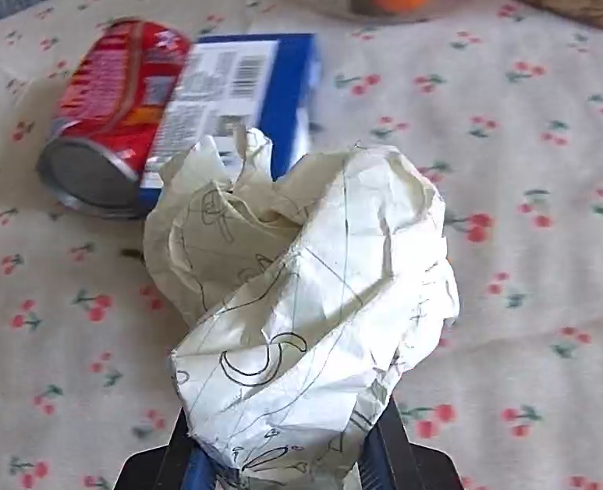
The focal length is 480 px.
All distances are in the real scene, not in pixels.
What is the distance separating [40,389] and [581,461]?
0.21 m

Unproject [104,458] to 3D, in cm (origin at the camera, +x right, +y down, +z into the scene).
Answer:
(-7.6, 8.2, 19.8)

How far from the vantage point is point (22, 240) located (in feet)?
0.83

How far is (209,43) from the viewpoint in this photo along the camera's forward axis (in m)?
0.25

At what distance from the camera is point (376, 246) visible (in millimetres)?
100

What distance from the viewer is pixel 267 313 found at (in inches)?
3.82

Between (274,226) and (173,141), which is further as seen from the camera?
(173,141)

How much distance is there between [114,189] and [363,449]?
0.17 meters

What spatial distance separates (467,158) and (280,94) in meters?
0.08

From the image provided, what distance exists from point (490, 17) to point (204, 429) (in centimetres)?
24.8

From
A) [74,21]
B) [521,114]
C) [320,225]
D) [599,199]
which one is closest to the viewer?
[320,225]

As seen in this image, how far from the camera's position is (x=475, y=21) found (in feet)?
0.85

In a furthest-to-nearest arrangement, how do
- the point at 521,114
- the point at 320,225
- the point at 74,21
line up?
the point at 74,21, the point at 521,114, the point at 320,225

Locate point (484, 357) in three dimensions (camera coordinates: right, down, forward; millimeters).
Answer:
(64, 40, 189)

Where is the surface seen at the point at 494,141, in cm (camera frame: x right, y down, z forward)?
(8.2, -4.4, 22.8)

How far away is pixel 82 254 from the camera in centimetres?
24.2

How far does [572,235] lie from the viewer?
0.20 meters

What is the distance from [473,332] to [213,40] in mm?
170

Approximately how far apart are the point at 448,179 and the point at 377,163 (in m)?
0.13

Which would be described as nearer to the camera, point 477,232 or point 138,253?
point 477,232

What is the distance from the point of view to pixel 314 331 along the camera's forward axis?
0.10 meters

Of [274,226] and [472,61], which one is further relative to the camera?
[472,61]

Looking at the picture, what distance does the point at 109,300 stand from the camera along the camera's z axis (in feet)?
0.75
